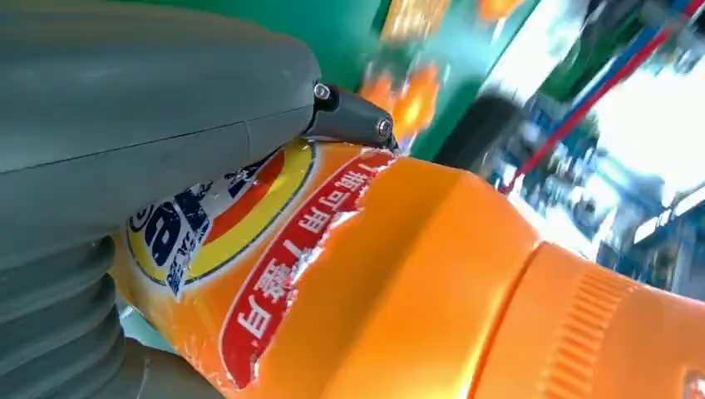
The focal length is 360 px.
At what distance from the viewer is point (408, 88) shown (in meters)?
0.487

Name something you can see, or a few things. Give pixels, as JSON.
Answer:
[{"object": "label", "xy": [208, 216]}]
